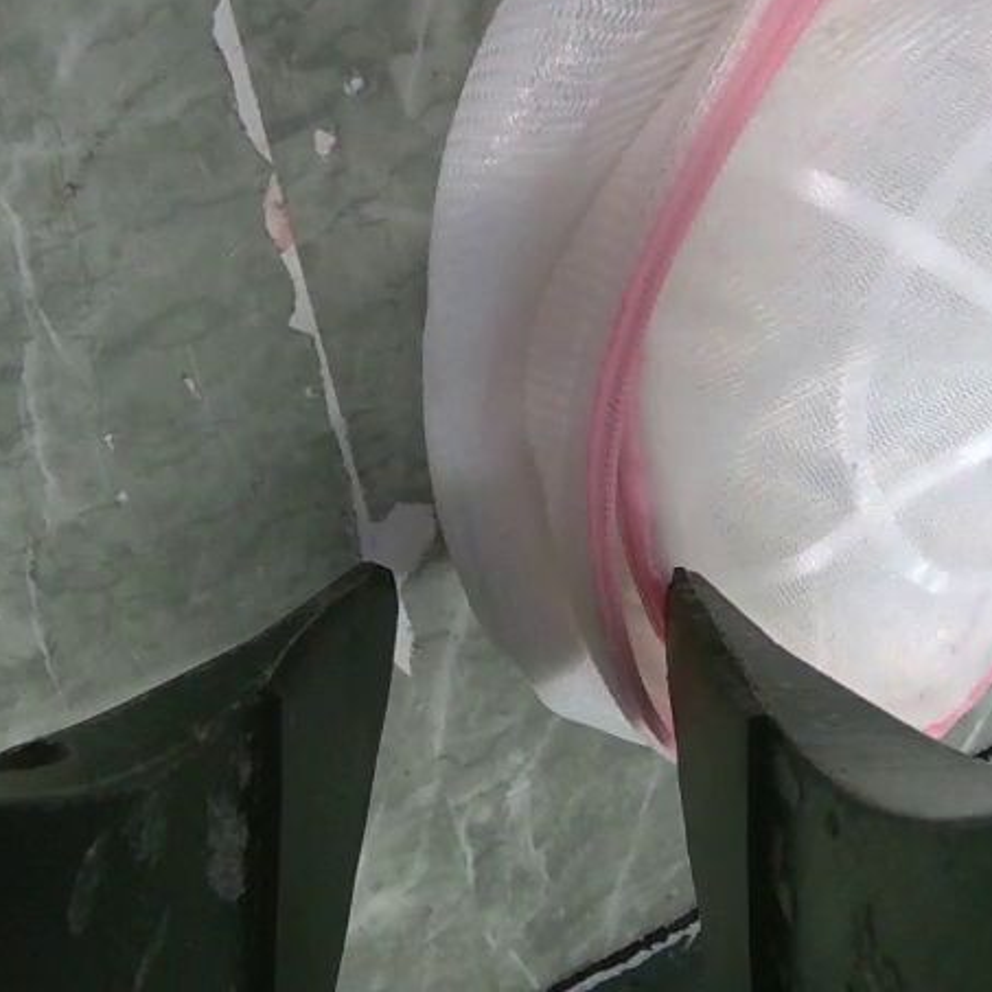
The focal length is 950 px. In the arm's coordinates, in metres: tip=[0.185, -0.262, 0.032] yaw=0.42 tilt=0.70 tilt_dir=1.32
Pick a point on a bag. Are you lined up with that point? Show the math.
Bag: at (837, 165)
Spot straight below the gripper: (513, 569)
Error right in the image ≈ 0.038 m
Error up in the image ≈ 0.064 m
Image right, in the arm's axes = (cos(yaw), sin(yaw)) = (cos(0.42), sin(0.42)) = (0.913, 0.408)
Image up, in the arm's axes = (-sin(yaw), cos(yaw)) = (-0.408, 0.913)
Move = error right × image right + error up × image up = 0.038 × (0.913, 0.408) + 0.064 × (-0.408, 0.913) = (0.009, 0.074) m
Target = tip + move = (0.185, -0.262) + (0.009, 0.074) = (0.194, -0.188) m
Distance to move = √(0.009² + 0.074²) = 0.075 m
Lined up (within 0.02 m)? 0.075 ≥ 0.02, so no
